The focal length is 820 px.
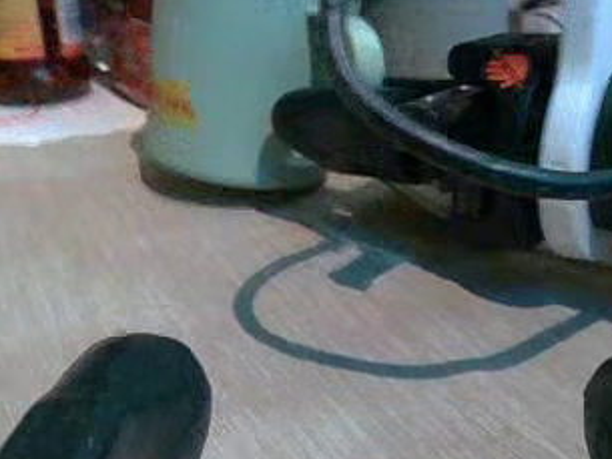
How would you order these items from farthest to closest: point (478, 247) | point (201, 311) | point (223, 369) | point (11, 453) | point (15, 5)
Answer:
point (15, 5), point (478, 247), point (201, 311), point (223, 369), point (11, 453)

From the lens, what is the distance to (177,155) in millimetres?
316

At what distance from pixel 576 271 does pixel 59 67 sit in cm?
30.7

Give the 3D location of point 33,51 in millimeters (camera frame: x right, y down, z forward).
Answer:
(-143, -93, 442)

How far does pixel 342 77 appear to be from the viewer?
0.17m

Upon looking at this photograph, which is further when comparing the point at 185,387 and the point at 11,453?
the point at 185,387

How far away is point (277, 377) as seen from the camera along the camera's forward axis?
20.8 centimetres

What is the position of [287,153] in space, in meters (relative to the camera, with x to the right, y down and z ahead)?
(-0.007, -0.027, 0.306)

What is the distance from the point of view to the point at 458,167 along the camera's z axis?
162 millimetres

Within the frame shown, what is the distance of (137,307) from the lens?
242 millimetres

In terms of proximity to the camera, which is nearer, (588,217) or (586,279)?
(588,217)

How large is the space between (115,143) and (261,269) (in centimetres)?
15.4

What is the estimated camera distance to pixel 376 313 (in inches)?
9.38

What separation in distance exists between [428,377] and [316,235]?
94 mm

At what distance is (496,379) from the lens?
20.5cm

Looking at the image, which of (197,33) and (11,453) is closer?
(11,453)

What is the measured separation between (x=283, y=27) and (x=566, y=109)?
112 mm

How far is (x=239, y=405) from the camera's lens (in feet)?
0.65

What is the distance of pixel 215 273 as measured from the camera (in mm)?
263

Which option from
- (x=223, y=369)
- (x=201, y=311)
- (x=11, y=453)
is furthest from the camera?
(x=201, y=311)

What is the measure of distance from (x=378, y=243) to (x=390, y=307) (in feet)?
0.15

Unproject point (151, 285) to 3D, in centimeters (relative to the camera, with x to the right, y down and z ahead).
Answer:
(-4.8, 1.8, 25.6)

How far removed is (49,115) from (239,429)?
29.3 cm
